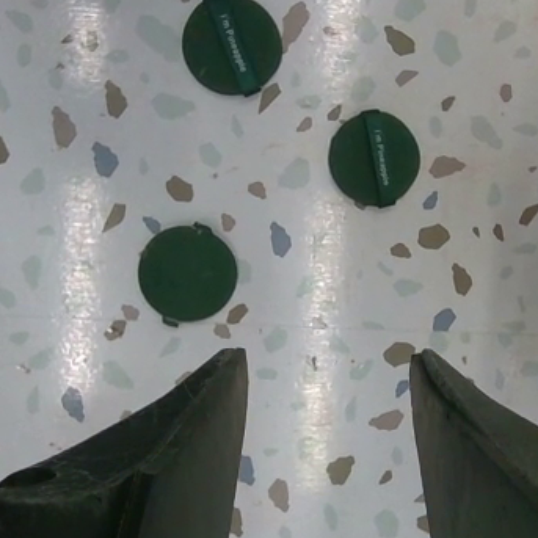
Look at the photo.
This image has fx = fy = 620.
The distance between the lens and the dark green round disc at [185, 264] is 335 millimeters.
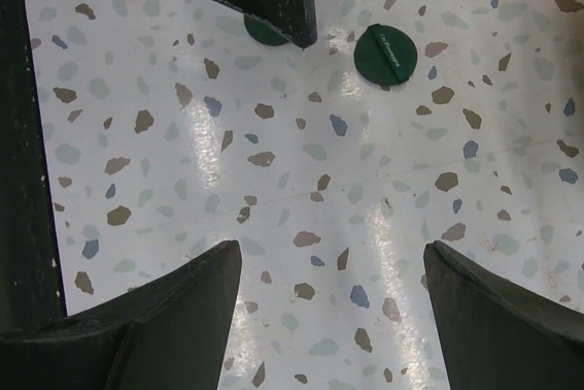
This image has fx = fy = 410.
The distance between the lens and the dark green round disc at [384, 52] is 322 millimeters.
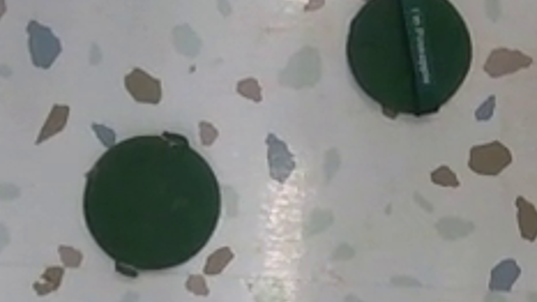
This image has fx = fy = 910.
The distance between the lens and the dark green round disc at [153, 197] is 356 millimeters.
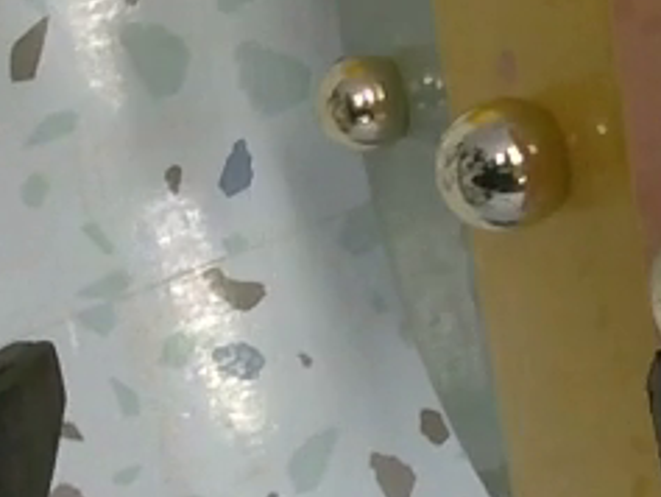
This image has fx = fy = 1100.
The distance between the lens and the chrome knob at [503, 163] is 179 millimeters.
